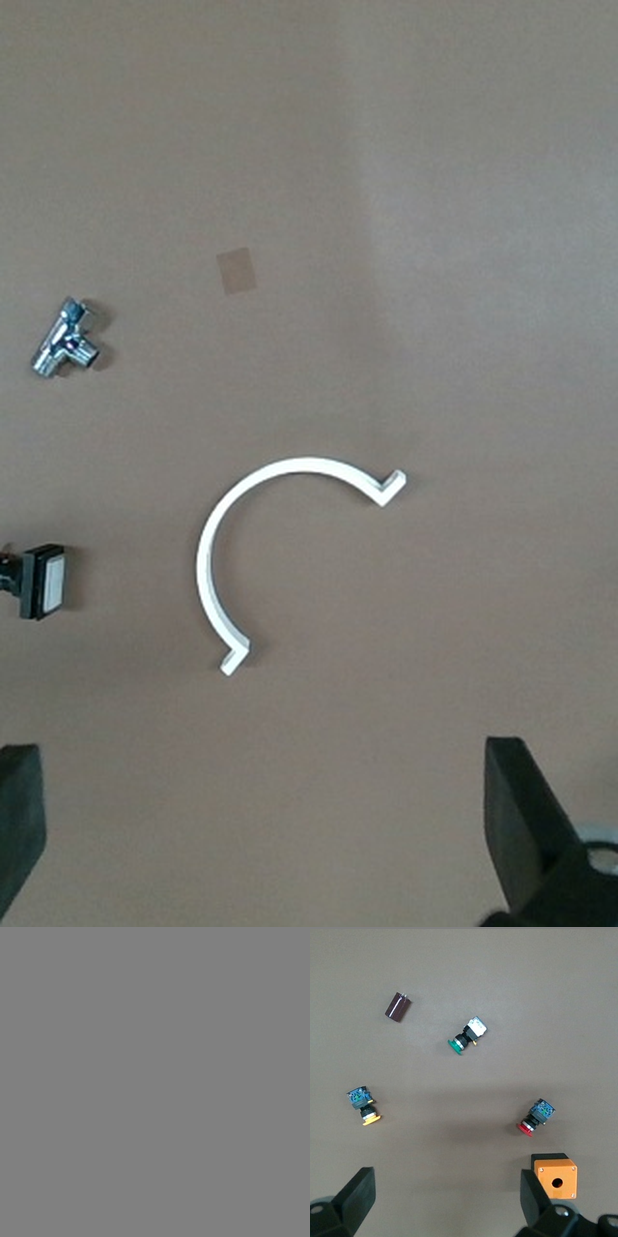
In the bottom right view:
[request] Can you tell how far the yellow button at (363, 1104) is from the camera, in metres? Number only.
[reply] 0.516
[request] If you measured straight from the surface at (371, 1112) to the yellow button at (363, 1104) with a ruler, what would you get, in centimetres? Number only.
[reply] 2.3
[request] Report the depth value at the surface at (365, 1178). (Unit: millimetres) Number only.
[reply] 136
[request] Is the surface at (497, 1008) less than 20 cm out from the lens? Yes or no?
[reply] No
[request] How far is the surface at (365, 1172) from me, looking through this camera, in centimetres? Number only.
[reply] 14.1
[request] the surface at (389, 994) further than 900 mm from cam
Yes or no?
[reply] No
